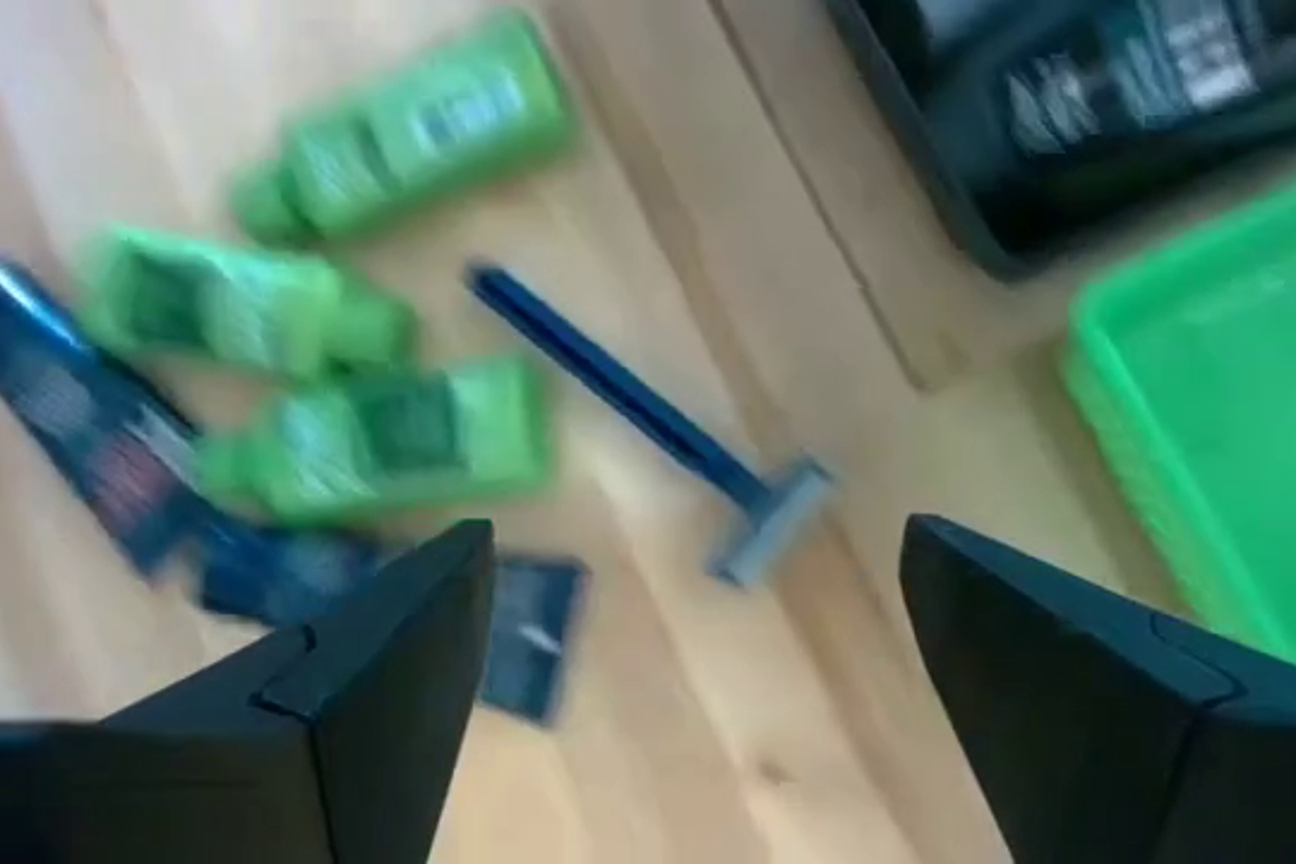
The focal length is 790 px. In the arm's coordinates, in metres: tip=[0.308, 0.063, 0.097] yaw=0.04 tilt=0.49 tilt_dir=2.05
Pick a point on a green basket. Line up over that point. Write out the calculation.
Green basket: pixel (1239, 351)
Going straight down, the gripper lands at: (766, 530)
Gap right in the picture ≈ 0.118 m
Gap up in the picture ≈ 0.045 m
Picture right, in the arm's axes = (cos(yaw), sin(yaw)) = (cos(0.04), sin(0.04)) = (0.999, 0.040)
Picture up, in the arm's axes = (-sin(yaw), cos(yaw)) = (-0.040, 0.999)
Move = gap right × picture right + gap up × picture up = 0.118 × (0.999, 0.040) + 0.045 × (-0.040, 0.999) = (0.116, 0.050) m
Target = tip + move = (0.308, 0.063) + (0.116, 0.050) = (0.424, 0.113) m
Distance to move = √(0.116² + 0.050²) = 0.126 m
Already lined up (within 0.02 m)? 0.126 ≥ 0.02, so no
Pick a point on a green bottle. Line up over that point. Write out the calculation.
Green bottle: pixel (466, 116)
Going straight down, the gripper lands at: (766, 530)
Gap right in the picture ≈ -0.076 m
Gap up in the picture ≈ 0.109 m
Picture right, in the arm's axes = (cos(yaw), sin(yaw)) = (cos(0.04), sin(0.04)) = (0.999, 0.040)
Picture up, in the arm's axes = (-sin(yaw), cos(yaw)) = (-0.040, 0.999)
Move = gap right × picture right + gap up × picture up = -0.076 × (0.999, 0.040) + 0.109 × (-0.040, 0.999) = (-0.080, 0.106) m
Target = tip + move = (0.308, 0.063) + (-0.080, 0.106) = (0.228, 0.169) m
Distance to move = √((-0.080)² + 0.106²) = 0.133 m
Already lined up (within 0.02 m)? 0.133 ≥ 0.02, so no
